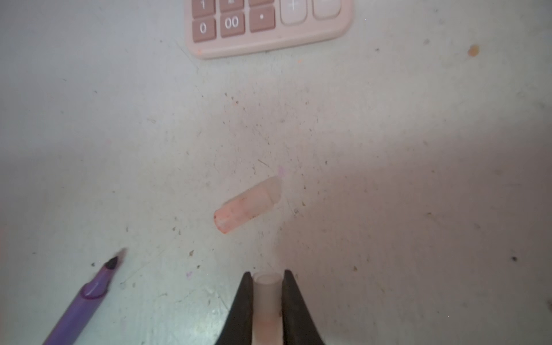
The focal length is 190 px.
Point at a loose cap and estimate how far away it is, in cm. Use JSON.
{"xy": [248, 204], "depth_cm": 12.8}
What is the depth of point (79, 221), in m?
0.149
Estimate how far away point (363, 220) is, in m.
0.115
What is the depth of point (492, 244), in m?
0.103
